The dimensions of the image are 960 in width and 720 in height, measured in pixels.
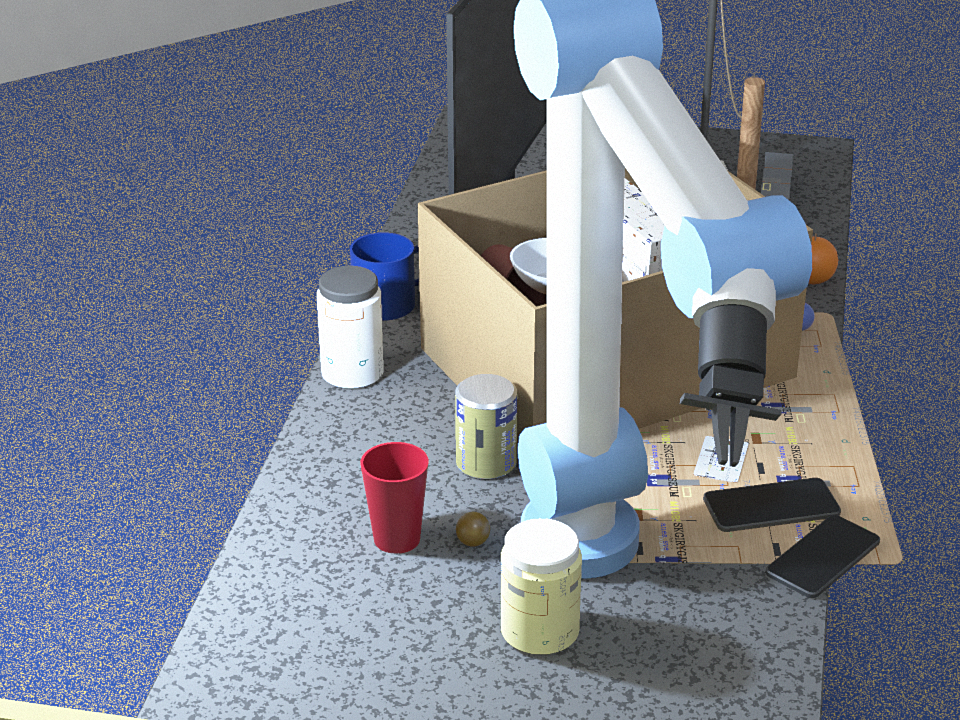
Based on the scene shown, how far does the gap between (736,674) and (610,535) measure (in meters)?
0.228

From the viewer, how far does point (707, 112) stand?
2808 mm

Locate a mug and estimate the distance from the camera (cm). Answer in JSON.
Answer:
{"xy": [389, 270], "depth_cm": 247.1}

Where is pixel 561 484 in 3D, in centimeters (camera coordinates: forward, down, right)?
(197.4, 13.5, 8.8)

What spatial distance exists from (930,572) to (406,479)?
4.357 ft

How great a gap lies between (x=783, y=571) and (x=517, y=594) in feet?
1.094

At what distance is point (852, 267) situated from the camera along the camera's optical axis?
152.96 inches

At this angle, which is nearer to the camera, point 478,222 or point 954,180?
point 478,222

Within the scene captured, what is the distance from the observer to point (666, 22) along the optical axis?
5023mm

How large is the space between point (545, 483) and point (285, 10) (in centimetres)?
330.5

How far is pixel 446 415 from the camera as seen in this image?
2319mm

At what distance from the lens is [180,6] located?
4869 mm

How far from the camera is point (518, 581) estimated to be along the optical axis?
1889mm

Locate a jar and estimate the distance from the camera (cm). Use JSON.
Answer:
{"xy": [350, 327], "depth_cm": 231.2}

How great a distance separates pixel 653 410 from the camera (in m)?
2.289

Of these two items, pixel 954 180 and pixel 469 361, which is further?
pixel 954 180

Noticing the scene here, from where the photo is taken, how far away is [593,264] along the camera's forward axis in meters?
1.867

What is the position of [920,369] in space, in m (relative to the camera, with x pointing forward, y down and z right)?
(3.550, 0.019, 0.858)

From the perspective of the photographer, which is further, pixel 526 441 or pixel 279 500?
pixel 279 500
